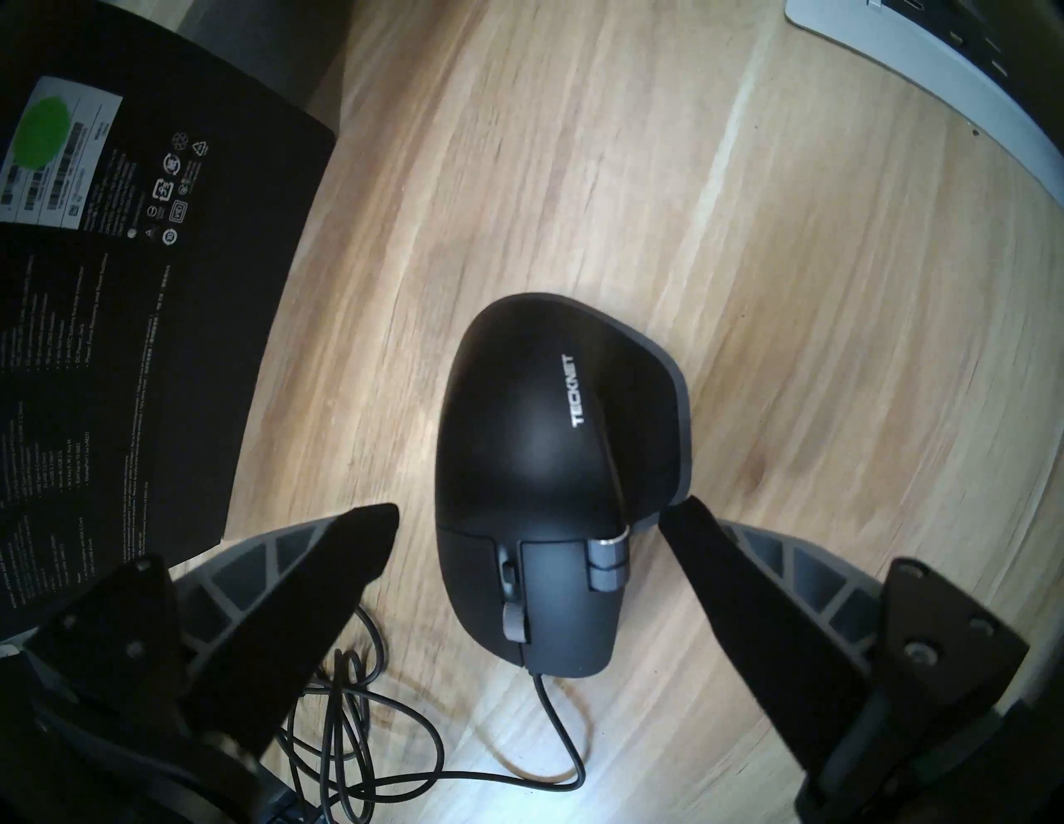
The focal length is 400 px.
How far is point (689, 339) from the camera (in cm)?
12.6
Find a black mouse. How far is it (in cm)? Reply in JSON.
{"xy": [563, 447], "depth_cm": 9.6}
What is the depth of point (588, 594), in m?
0.10
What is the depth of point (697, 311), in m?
0.12
